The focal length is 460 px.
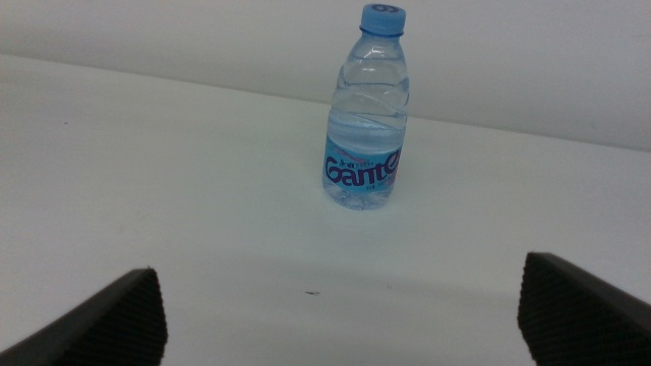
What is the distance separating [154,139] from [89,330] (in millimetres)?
395

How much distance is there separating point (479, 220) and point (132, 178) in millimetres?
307

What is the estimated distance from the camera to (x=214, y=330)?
28.1 centimetres

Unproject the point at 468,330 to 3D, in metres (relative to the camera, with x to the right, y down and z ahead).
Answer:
(0.098, 0.095, 0.303)

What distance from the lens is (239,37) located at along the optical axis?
0.59m

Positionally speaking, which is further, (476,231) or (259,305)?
(476,231)

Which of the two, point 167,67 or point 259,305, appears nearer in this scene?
point 259,305

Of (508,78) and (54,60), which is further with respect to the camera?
(54,60)

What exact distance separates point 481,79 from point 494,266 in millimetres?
311

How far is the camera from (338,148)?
359mm

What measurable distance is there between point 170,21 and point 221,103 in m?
0.14

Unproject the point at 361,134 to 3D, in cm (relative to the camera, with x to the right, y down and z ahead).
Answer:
(3.3, -3.9, 34.7)

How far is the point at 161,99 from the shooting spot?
54.0 centimetres

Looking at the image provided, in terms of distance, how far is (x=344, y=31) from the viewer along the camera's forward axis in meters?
0.57

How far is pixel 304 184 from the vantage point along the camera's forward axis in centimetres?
42.2

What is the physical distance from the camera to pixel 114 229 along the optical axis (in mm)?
347

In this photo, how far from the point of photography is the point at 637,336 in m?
0.08
